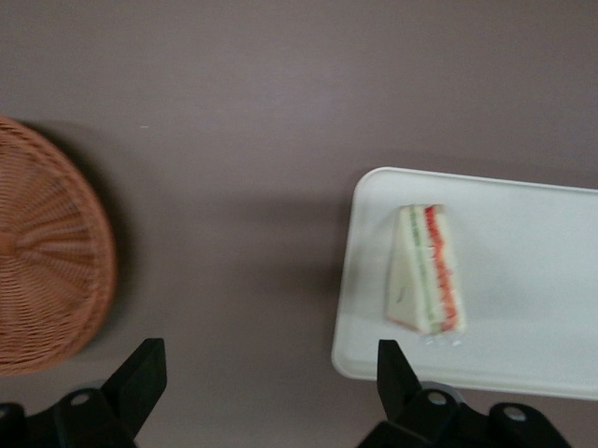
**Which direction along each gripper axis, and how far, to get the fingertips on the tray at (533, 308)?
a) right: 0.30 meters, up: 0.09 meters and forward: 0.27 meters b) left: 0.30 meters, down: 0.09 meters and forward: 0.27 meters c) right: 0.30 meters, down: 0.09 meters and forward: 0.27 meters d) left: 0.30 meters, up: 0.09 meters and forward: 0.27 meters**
c

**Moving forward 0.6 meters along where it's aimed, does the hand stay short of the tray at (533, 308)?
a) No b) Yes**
a

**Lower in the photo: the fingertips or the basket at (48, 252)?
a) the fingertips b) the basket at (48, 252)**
a

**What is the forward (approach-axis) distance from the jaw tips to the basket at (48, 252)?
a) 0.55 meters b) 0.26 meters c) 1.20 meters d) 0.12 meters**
b

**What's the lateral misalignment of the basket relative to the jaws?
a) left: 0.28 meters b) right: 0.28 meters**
a

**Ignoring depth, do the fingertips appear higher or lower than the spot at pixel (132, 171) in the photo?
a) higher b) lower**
b

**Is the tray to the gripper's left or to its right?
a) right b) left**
a

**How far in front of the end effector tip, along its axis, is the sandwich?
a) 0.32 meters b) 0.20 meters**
b

